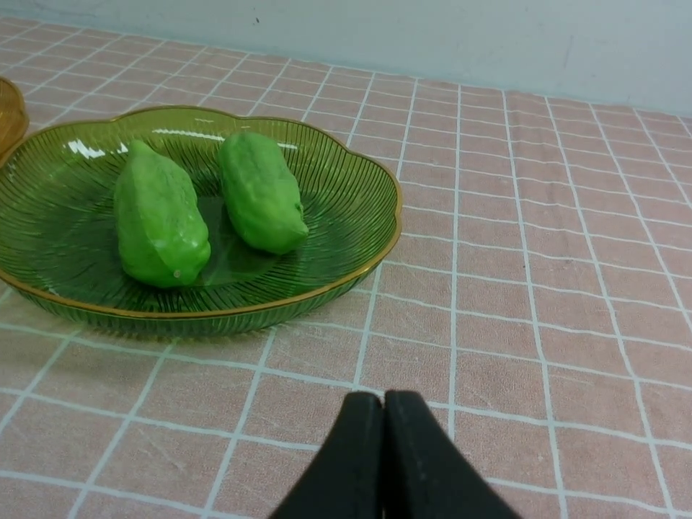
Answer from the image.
is there a green plate here
(yes/no)
=> yes
